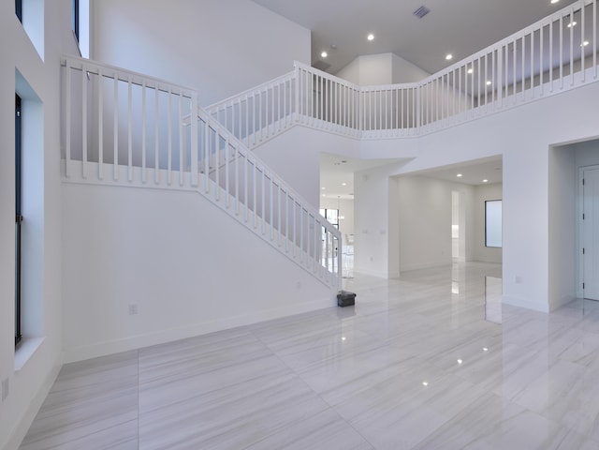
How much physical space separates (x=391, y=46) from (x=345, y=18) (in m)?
1.64

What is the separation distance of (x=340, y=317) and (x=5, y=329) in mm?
3185

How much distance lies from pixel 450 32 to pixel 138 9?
659cm

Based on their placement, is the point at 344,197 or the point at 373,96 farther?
the point at 344,197

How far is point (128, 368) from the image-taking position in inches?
92.3

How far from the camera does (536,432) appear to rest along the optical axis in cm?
161

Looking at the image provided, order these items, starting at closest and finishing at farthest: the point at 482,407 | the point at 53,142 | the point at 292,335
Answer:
the point at 482,407 → the point at 53,142 → the point at 292,335

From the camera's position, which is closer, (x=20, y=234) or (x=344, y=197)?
(x=20, y=234)

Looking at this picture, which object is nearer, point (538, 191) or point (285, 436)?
point (285, 436)

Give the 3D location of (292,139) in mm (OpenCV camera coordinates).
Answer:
(-129, -1579, 4957)

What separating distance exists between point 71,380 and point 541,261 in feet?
18.6

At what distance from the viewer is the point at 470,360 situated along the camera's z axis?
249 cm

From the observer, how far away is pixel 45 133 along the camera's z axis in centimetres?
200

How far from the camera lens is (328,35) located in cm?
655

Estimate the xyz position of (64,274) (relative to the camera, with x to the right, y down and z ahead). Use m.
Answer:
(-2.10, 0.44, 2.39)

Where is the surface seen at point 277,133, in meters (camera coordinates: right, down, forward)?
(-0.39, -1.63, 4.79)

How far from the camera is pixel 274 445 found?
5.01ft

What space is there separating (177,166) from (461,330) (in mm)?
5063

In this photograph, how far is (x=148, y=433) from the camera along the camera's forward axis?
1.62m

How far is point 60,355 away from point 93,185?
1540 millimetres

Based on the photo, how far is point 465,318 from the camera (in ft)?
11.9

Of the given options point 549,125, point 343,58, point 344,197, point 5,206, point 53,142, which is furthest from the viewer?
point 344,197

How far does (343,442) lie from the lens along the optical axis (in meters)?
1.55
